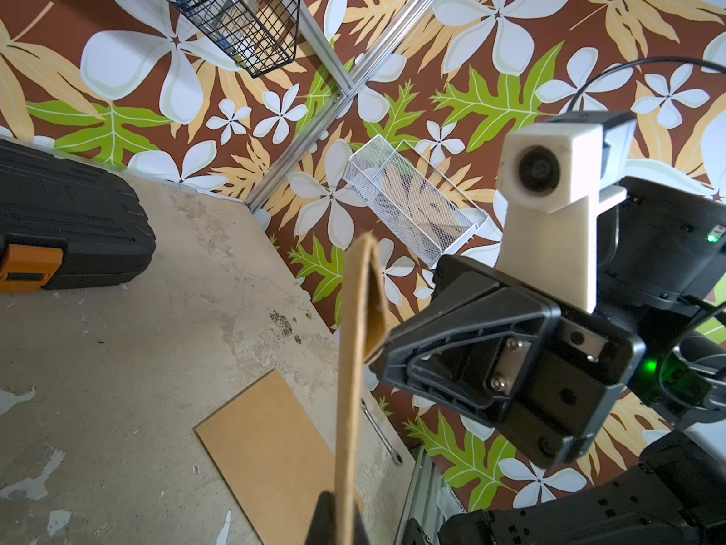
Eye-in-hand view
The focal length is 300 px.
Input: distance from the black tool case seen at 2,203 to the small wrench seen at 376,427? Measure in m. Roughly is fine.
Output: 0.60 m
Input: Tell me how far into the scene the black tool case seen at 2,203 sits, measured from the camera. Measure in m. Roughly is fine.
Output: 0.24 m
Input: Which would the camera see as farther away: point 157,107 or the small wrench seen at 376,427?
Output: the small wrench seen at 376,427
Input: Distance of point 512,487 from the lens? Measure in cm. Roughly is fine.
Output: 65 cm
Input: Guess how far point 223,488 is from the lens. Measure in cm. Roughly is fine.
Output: 31 cm
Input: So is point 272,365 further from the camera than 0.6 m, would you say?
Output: nope
